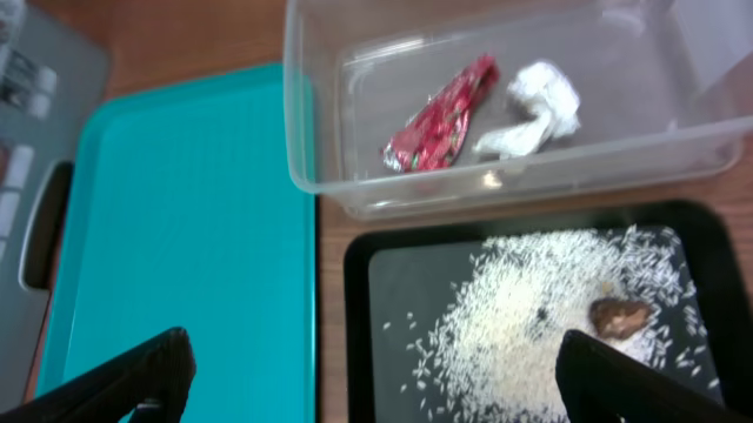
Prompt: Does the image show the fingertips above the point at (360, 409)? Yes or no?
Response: yes

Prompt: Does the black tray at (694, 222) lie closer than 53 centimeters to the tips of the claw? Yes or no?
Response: yes

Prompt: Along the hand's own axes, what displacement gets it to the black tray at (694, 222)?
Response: 9.1 inches right; 2.0 inches down; 6.9 inches forward

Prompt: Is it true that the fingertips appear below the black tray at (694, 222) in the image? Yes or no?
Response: yes

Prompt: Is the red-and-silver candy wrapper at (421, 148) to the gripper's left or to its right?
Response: right

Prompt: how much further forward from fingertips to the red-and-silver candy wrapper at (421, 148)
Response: 10.0 inches

